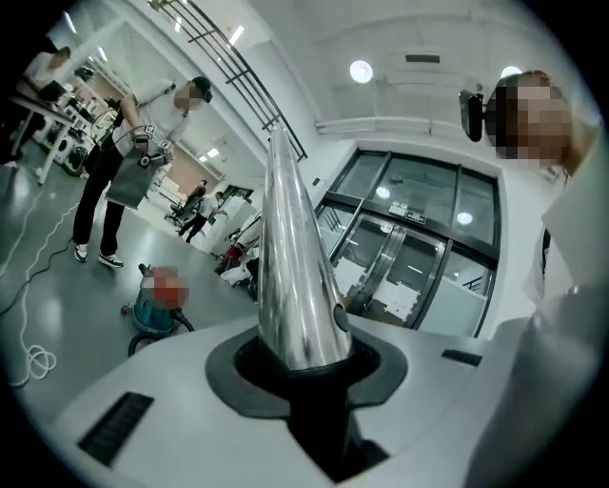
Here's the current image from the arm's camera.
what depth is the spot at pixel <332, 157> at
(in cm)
348.1 cm.
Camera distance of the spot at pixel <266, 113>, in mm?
2738 mm.
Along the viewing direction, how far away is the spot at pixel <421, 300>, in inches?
65.2 in.
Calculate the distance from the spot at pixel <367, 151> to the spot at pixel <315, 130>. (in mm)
1782 mm.
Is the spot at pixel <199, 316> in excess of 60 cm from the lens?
Yes.
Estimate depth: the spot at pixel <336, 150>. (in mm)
3563 mm.
